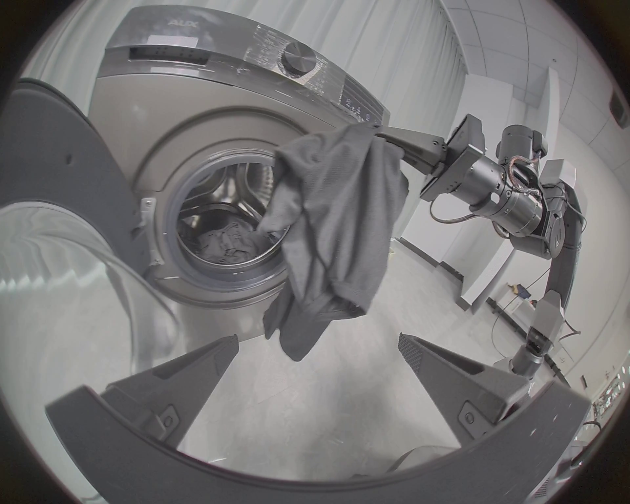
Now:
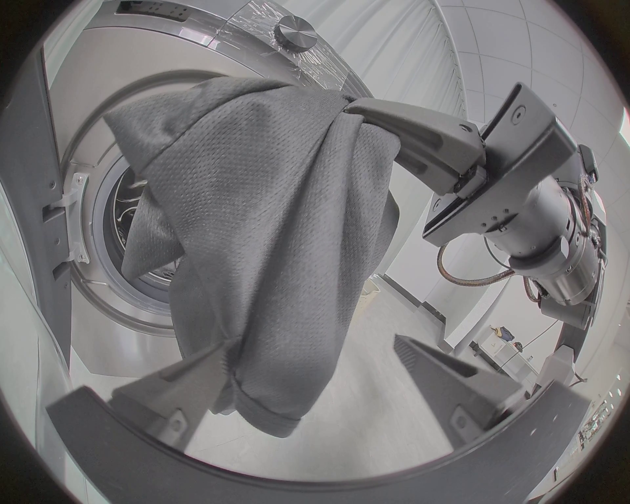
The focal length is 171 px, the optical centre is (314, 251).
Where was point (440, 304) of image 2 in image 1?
[457, 263]
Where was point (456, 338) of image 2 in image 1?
[472, 295]
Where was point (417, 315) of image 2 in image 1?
[435, 275]
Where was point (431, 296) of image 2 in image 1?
[448, 256]
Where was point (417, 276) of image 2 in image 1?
[433, 236]
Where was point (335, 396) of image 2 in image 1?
[364, 347]
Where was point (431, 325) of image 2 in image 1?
[450, 283]
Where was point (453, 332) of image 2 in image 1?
[470, 288]
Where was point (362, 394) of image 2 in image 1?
[386, 345]
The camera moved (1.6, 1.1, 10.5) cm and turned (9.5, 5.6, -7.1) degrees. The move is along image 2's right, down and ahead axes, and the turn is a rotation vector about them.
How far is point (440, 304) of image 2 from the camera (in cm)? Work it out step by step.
In image 1: (457, 263)
Lens distortion: too large to triangulate
Depth by eye ≈ 199.8 cm
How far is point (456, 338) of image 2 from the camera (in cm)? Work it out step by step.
In image 1: (472, 295)
Lens distortion: too large to triangulate
Depth by eye ≈ 122.2 cm
